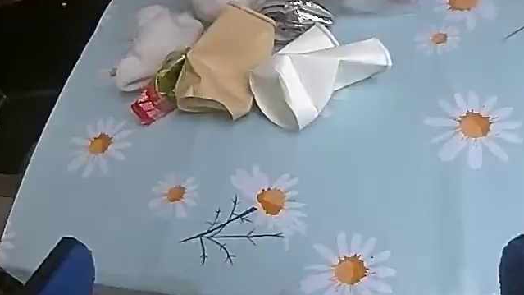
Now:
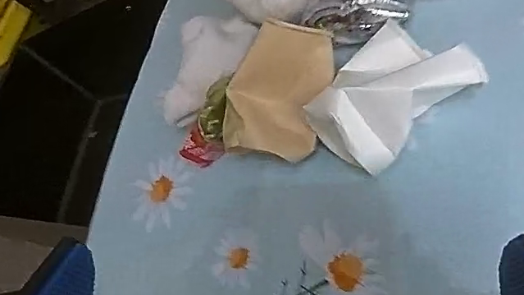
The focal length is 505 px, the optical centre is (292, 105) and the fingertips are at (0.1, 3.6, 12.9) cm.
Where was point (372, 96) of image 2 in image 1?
[309, 63]
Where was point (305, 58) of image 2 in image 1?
[252, 39]
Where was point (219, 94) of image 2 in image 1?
[176, 60]
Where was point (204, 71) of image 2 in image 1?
[159, 45]
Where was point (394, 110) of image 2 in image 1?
[323, 78]
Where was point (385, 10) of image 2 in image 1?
[315, 15]
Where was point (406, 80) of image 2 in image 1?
[334, 55]
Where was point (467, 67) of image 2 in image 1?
[378, 53]
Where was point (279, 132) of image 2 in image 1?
[225, 92]
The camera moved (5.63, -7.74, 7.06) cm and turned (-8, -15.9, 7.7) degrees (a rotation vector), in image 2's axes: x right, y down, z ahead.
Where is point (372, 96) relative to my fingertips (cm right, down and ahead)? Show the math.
Match in image 1: (309, 63)
Lens distortion: small
Corrected for the turn = (309, 63) rotated by (8, 15.9, -7.7) degrees = (445, -25)
Parallax in y = -25 − 96 = -121 px
Pixels from centre = -25 − 105 = -130 px
Depth = (focal length × move down − pixels from centre × move ahead) / parallax = (505 × (-7.74) − (-130) × 7.06) / (-121) = (-3908.7 − (-917.8)) / (-121) = -2990.9 / (-121) = 24.7 cm
Right of the camera = (x − centre x) × depth / focal length = (372 − 292) × 24.7 / 505 = 3.9 cm
Down from the camera = (y − centre y) × depth / focal length = (96 − 105) × 24.7 / 505 = -0.4 cm
Offset = (right, down, depth) − fingertips = (3.9, -0.4, 24.7) − (0.1, 3.6, 12.9) = (3.8, -4.0, 11.8) cm
Between the fingers? no
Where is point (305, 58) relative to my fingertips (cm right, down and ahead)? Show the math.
Match in image 1: (252, 39)
Lens distortion: small
Corrected for the turn = (252, 39) rotated by (8, 15.9, -7.7) degrees = (380, -40)
Parallax in y = -40 − 58 = -98 px
Pixels from centre = -40 − 105 = -145 px
Depth = (focal length × move down − pixels from centre × move ahead) / parallax = (505 × (-7.74) − (-145) × 7.06) / (-98) = (-3908.7 − (-1023.7)) / (-98) = -2885 / (-98) = 29.4 cm
Right of the camera = (x − centre x) × depth / focal length = (305 − 292) × 29.4 / 505 = 0.8 cm
Down from the camera = (y − centre y) × depth / focal length = (58 − 105) × 29.4 / 505 = -2.7 cm
Offset = (right, down, depth) − fingertips = (0.8, -2.7, 29.4) − (0.1, 3.6, 12.9) = (0.7, -6.3, 16.5) cm
Between the fingers? no
